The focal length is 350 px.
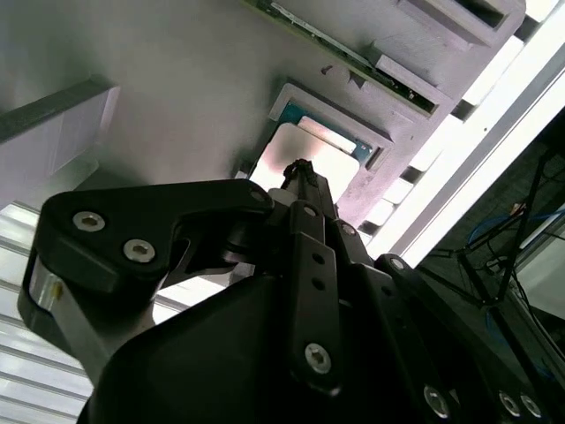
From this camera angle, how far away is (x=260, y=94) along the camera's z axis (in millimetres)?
163

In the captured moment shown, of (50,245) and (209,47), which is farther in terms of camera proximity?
(209,47)

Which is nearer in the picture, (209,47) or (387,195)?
(209,47)

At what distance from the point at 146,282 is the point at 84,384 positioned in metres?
0.314

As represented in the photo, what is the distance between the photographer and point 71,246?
6.8 centimetres

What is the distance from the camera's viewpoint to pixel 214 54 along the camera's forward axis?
0.155 meters

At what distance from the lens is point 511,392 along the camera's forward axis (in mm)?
83

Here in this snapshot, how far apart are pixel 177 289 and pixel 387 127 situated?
0.565 feet

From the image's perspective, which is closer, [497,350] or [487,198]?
[487,198]

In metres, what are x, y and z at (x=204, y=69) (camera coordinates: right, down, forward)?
(-0.035, -0.063, 0.158)

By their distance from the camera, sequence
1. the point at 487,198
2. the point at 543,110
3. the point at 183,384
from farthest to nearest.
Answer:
the point at 487,198, the point at 543,110, the point at 183,384

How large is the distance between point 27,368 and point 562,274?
140.3cm

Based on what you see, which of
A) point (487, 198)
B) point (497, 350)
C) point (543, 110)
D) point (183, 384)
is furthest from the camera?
point (497, 350)

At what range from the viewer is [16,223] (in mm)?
218

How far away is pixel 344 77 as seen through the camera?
0.157 metres

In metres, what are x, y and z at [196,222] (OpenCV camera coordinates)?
(-0.023, 0.004, 0.096)

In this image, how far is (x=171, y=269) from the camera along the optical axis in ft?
0.317

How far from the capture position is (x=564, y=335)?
1362 mm

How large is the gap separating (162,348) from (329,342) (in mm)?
32

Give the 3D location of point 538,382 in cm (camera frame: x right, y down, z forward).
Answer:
(53.7, 36.4, 72.4)

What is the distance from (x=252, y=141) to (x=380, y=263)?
3.58 inches

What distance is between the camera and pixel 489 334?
146.3cm

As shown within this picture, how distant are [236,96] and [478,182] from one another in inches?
5.37
